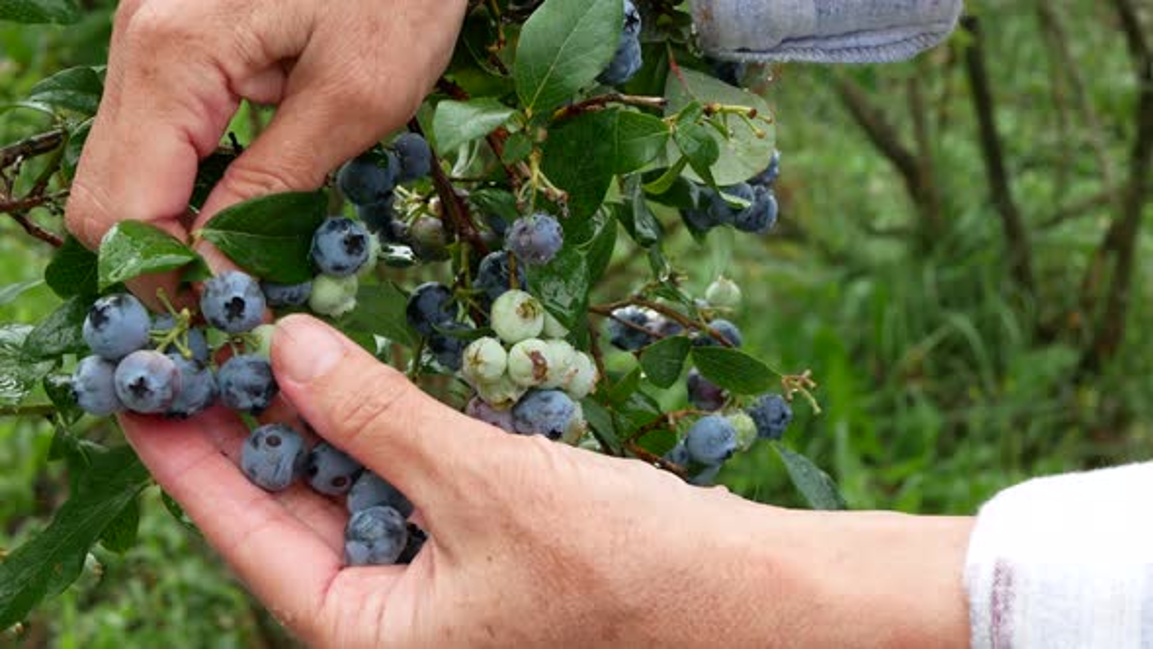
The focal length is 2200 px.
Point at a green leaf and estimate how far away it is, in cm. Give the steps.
Pixel: (270, 235)
Opposite edges: (204, 237), (319, 225)
Span in the image = √((319 − 204)² + (237 − 225)²) = 116 px
Physical span ≈ 2.8 cm
Distance from the camera = focal length × physical span ÷ span in the image = 2200 × 2.8 ÷ 116 = 53.1 cm
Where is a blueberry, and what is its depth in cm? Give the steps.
Pixel: (118, 327)
Opposite edges: (85, 341), (147, 311)
Span in the image = √((147 − 85)² + (341 − 311)²) = 69 px
Physical span ≈ 1.6 cm
Distance from the camera = focal length × physical span ÷ span in the image = 2200 × 1.6 ÷ 69 = 51.0 cm
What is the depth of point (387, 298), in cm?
60.6
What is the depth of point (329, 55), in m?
0.547
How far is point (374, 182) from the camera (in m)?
0.568
